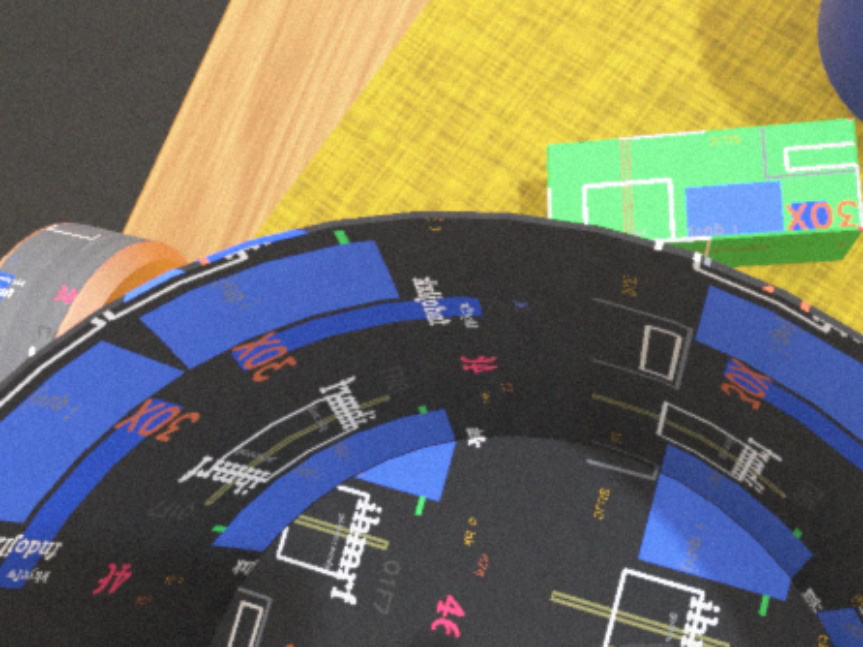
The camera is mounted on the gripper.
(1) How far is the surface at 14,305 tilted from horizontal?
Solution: 17 deg
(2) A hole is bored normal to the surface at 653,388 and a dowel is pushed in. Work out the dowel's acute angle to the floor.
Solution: 10 deg
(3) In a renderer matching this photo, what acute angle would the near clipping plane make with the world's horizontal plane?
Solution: 17 deg
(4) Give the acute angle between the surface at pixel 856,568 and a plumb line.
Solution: 10 deg
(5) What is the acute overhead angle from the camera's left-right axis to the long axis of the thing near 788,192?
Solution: 1 deg
